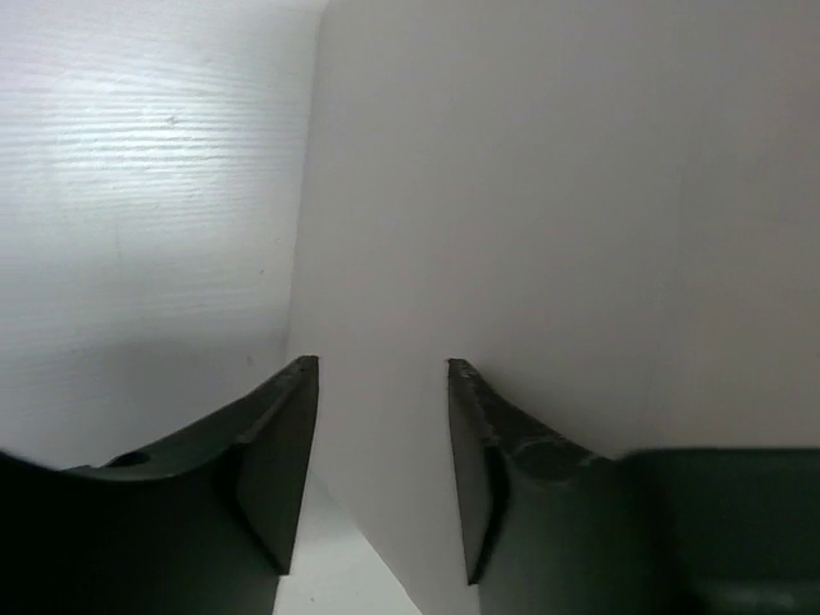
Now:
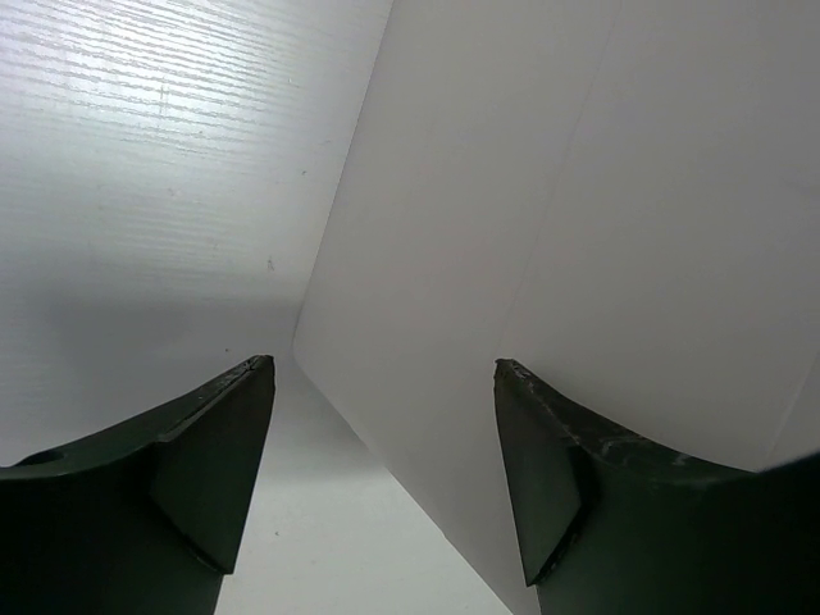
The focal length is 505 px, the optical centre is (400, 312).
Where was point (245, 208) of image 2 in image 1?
[214, 317]
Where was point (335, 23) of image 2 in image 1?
[259, 136]
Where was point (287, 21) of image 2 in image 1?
[215, 147]
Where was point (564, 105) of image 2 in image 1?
[435, 215]
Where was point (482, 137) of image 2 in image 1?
[385, 240]
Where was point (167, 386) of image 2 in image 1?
hidden
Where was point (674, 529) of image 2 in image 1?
on the gripper
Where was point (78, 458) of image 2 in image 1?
on the gripper
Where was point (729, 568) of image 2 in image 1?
on the gripper
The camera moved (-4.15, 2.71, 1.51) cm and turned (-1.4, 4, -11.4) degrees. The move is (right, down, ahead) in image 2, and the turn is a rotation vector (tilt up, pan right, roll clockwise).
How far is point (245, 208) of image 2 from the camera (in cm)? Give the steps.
Match in image 1: (214, 317)
Lens distortion: small
With the camera's turn undone = (214, 317) rotated by (1.4, -4, 11.4) degrees = (177, 263)
Shift in x = 177 - 245 = -68 px
Pixels from centre = 177 - 400 = -223 px
Depth = (focal length · move right - pixels from centre · move ahead) / shift = (505 · (-4.15) - (-223) · 1.51) / (-68) = (-2095.75 - (-336.73)) / (-68) = -1759.02 / (-68) = 25.9 cm
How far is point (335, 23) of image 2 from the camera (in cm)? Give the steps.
Match in image 1: (259, 136)
Lens distortion: small
With the camera's turn undone = (259, 136) rotated by (1.4, -4, 11.4) degrees = (259, 90)
Shift in x = 259 - 335 = -76 px
Pixels from centre = 259 - 400 = -141 px
Depth = (focal length · move right - pixels from centre · move ahead) / shift = (505 · (-4.15) - (-141) · 1.51) / (-76) = (-2095.75 - (-212.91)) / (-76) = -1882.84 / (-76) = 24.8 cm
